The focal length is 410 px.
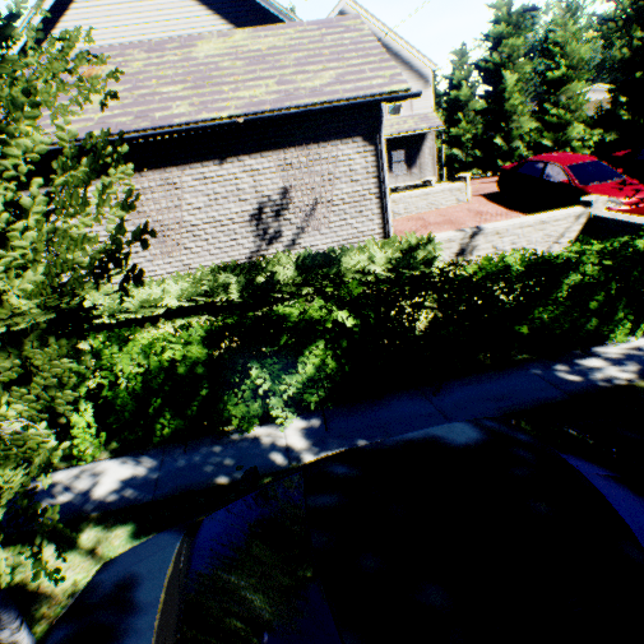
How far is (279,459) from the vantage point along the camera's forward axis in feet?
18.1

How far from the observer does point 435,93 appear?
125ft

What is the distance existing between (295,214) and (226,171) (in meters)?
1.76

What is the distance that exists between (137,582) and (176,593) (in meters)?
0.37

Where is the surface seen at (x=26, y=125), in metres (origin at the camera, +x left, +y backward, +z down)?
(1.78, -2.29, -1.18)

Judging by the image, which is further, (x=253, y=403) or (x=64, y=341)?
(x=253, y=403)

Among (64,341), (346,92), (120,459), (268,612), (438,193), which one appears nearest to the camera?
(268,612)

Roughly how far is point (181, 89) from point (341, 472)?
29.0 ft

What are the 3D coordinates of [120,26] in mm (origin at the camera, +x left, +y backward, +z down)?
(6932, -13110, -10184)

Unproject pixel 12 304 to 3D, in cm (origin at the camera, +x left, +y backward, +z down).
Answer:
(213, -268, -13)

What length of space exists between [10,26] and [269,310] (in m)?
4.79

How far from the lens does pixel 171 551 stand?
304 cm

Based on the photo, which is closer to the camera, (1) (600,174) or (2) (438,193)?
(1) (600,174)

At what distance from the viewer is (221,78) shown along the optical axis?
8685mm

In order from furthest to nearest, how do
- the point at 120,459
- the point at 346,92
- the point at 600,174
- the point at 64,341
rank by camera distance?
the point at 600,174
the point at 346,92
the point at 120,459
the point at 64,341

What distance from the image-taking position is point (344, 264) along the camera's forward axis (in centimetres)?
886

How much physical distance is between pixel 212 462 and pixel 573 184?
12864mm

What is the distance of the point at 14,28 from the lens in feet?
6.09

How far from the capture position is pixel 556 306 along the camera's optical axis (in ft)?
22.1

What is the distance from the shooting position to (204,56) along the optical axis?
9.19 meters

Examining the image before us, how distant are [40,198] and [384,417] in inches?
196

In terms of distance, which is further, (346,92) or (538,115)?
(538,115)

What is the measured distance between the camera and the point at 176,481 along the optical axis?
5.37 metres
